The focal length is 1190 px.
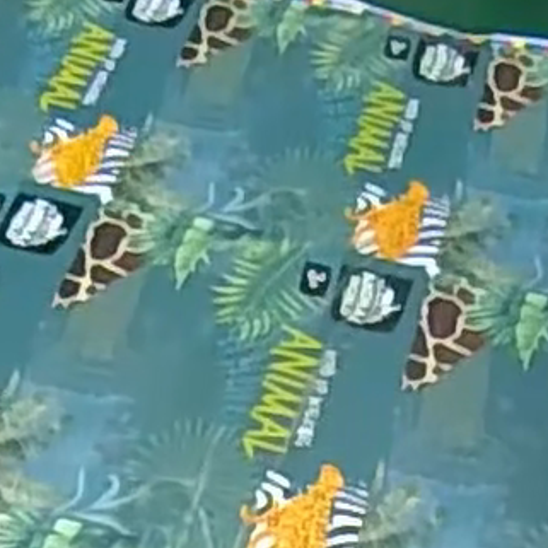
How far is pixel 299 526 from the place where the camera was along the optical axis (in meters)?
0.412

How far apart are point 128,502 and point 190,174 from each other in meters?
0.160

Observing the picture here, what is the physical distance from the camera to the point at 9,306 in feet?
1.552

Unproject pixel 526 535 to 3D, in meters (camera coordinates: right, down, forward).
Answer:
(0.088, 0.091, 0.408)

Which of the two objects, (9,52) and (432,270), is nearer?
(432,270)

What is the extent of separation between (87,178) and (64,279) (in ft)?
0.183

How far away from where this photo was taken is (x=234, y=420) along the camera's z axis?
0.439 meters

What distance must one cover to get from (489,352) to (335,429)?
70mm

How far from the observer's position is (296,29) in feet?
1.891

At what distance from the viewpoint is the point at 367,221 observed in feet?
1.635

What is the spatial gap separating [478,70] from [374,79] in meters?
0.050

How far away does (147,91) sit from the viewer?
0.552 metres

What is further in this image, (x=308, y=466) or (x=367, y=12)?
(x=367, y=12)

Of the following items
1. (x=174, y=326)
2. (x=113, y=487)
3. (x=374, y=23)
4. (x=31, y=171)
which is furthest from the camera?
(x=374, y=23)

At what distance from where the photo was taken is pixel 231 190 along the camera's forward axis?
1.687 ft

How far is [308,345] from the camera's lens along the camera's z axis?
1.513 feet

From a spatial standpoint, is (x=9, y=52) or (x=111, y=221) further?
(x=9, y=52)

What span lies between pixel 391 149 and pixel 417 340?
10.3 centimetres

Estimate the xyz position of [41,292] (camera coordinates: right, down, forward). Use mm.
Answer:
(-91, 8, 477)

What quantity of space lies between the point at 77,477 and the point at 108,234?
11.4cm

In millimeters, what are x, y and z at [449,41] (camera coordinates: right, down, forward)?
(84, -111, 573)

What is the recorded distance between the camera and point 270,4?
23.18 inches

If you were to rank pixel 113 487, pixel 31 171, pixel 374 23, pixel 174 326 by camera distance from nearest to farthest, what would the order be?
1. pixel 113 487
2. pixel 174 326
3. pixel 31 171
4. pixel 374 23
